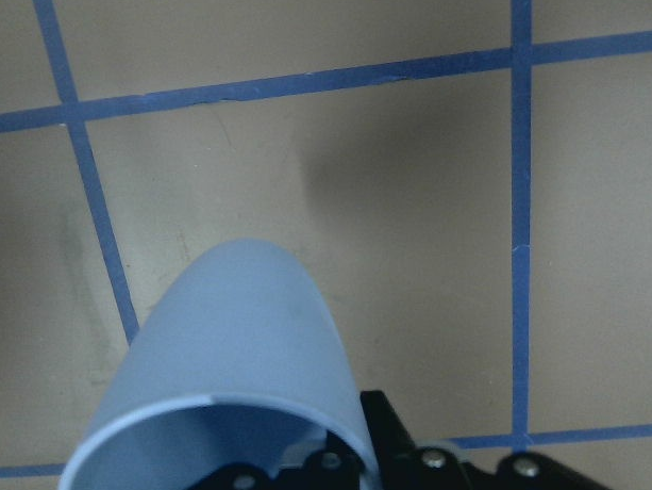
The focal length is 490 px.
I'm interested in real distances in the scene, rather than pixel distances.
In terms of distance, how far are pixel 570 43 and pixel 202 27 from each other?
0.182m

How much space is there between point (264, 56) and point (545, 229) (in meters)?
0.178

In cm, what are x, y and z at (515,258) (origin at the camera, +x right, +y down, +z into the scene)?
(10.8, 0.8, 28.2)

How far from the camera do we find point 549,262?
28.2 cm

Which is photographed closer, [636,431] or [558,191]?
[558,191]

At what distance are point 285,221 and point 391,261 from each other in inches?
2.57

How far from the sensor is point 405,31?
9.58 inches

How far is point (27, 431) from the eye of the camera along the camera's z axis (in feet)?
1.109

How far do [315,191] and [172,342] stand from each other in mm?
156

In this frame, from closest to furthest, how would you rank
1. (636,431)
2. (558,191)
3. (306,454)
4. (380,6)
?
(306,454) < (380,6) < (558,191) < (636,431)

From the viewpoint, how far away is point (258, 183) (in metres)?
0.273

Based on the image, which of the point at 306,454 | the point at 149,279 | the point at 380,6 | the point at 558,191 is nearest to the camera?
the point at 306,454

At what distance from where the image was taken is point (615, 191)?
26.6cm

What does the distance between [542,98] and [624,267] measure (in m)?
0.110

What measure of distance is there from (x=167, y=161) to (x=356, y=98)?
0.108 m

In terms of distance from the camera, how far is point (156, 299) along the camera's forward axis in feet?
0.983

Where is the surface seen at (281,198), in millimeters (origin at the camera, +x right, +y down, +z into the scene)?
(-25, -26, 275)

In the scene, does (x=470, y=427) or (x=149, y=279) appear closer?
(x=149, y=279)

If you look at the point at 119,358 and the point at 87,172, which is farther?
the point at 119,358

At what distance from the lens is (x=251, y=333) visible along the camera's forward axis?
13.3 centimetres

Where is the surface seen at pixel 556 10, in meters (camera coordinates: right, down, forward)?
(0.111, -0.113, 0.238)

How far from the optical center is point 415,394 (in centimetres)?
31.6

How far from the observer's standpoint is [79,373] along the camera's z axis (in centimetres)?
32.0
